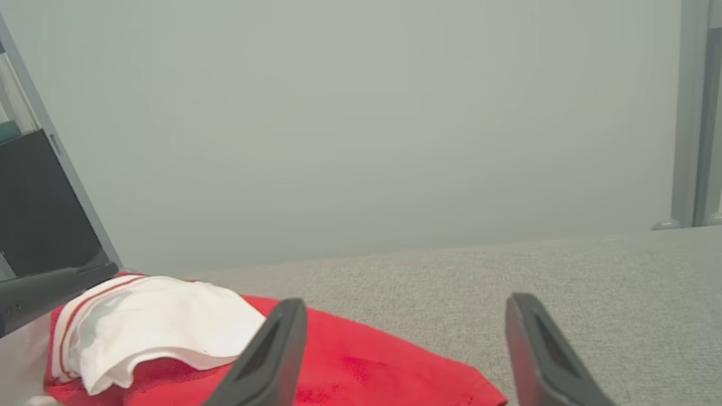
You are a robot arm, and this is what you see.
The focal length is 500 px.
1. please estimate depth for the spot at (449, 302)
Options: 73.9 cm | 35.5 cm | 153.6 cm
35.5 cm
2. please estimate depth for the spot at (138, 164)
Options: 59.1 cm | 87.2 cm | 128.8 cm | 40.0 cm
87.2 cm
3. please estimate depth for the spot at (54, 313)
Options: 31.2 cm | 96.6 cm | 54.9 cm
31.2 cm
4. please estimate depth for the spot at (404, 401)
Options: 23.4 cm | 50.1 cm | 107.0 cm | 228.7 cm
23.4 cm
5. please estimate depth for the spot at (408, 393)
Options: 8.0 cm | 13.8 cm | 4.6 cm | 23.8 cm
23.8 cm
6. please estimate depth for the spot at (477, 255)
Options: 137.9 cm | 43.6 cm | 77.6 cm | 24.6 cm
43.6 cm
